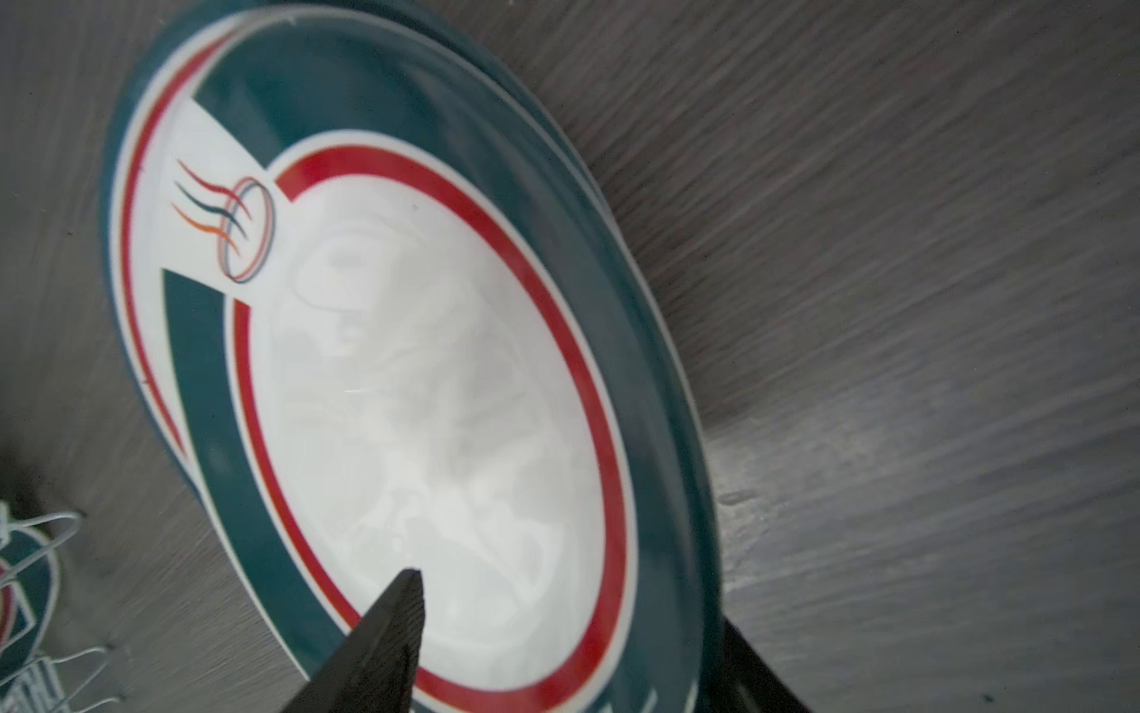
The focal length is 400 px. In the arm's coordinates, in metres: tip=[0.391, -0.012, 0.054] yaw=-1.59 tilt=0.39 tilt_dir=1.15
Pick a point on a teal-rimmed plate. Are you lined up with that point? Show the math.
Teal-rimmed plate: at (420, 381)
Spot straight below the gripper: (575, 537)
Offset right in the picture ≈ -0.053 m
Offset up in the picture ≈ 0.033 m
Picture right, in the arm's axes = (cos(yaw), sin(yaw)) = (cos(-1.59), sin(-1.59)) = (-0.019, -1.000)
Picture up, in the arm's axes = (-sin(yaw), cos(yaw)) = (1.000, -0.019)
Move = offset right × picture right + offset up × picture up = -0.053 × (-0.019, -1.000) + 0.033 × (1.000, -0.019) = (0.034, 0.052) m
Target = tip + move = (0.391, -0.012) + (0.034, 0.052) = (0.425, 0.040) m
Distance to move = √(0.034² + 0.052²) = 0.062 m
Lined up (within 0.02 m)? 0.062 ≥ 0.02, so no
